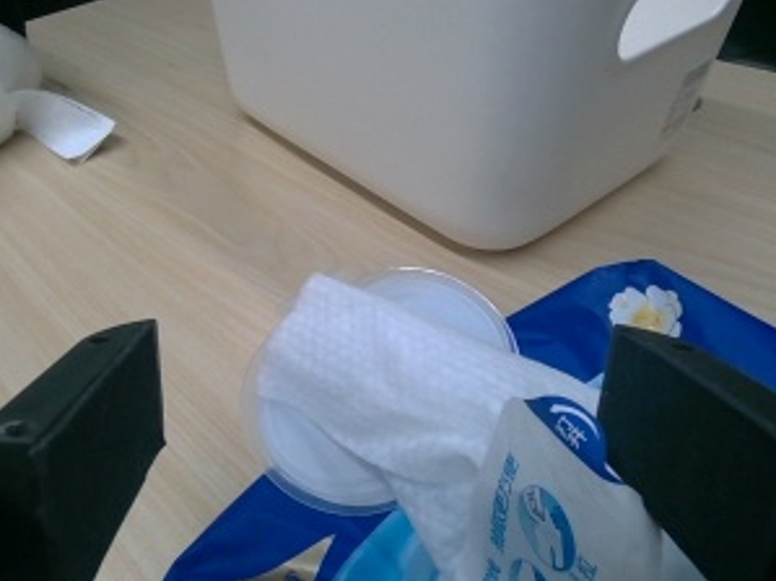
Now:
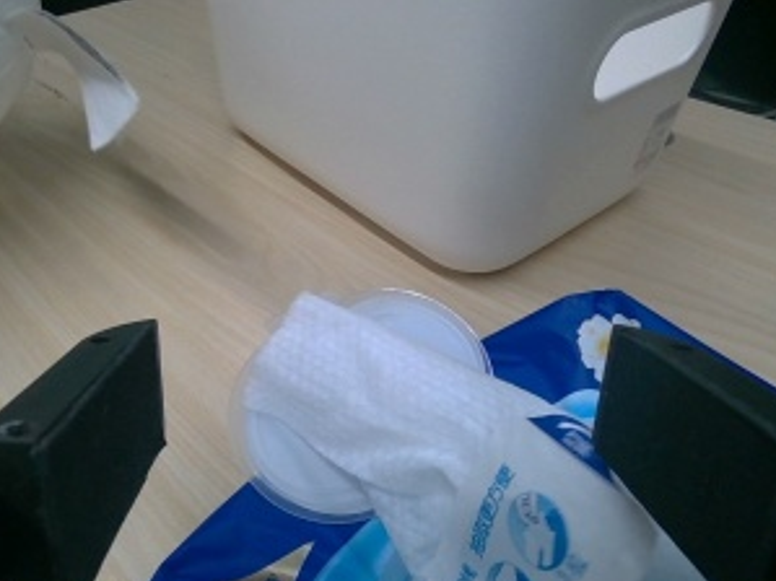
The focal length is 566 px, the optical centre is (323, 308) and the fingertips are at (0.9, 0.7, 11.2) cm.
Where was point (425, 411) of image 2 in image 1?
[448, 394]
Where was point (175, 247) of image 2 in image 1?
[183, 235]
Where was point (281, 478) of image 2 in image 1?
[298, 469]
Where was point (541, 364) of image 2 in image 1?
[569, 341]
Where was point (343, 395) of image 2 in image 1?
[360, 380]
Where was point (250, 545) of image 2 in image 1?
[267, 540]
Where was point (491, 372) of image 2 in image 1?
[517, 351]
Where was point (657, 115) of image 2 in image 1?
[687, 75]
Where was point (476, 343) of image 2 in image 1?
[499, 321]
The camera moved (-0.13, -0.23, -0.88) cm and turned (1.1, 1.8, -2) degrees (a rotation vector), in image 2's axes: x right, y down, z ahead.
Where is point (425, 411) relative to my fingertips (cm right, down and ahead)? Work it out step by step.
Match in image 1: (448, 394)
Lens distortion: small
Without the rotation = (448, 394) rotated by (-1.1, -1.8, 2) degrees = (427, 409)
Shift in x = 427 − 425 = 2 px, too small to triangulate
Estimated depth ≈ 14.5 cm
Right of the camera = (x − centre x) × depth ÷ focal length = (425 − 323) × 14.5 ÷ 566 = 2.6 cm
Down from the camera = (y − centre y) × depth ÷ focal length = (411 − 308) × 14.5 ÷ 566 = 2.6 cm
From the fingertips = (right, down, depth) − fingertips = (2.6, 2.6, 14.5) − (0.9, 0.7, 11.2) = (1.7, 1.9, 3.3) cm
Between the fingers? no
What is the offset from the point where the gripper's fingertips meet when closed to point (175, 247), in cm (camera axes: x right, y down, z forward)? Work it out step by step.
Match in image 1: (183, 235)
Lens distortion: small
Without the rotation = (183, 235) rotated by (-1.1, -1.8, 2) degrees = (167, 240)
Shift in x = 167 − 175 = -8 px, too small to triangulate
Estimated depth ≈ 30.3 cm
Right of the camera = (x − centre x) × depth ÷ focal length = (175 − 323) × 30.3 ÷ 566 = -7.9 cm
Down from the camera = (y − centre y) × depth ÷ focal length = (247 − 308) × 30.3 ÷ 566 = -3.3 cm
From the fingertips = (right, down, depth) − fingertips = (-7.9, -3.3, 30.3) − (0.9, 0.7, 11.2) = (-8.8, -4.0, 19.1) cm
Between the fingers? no
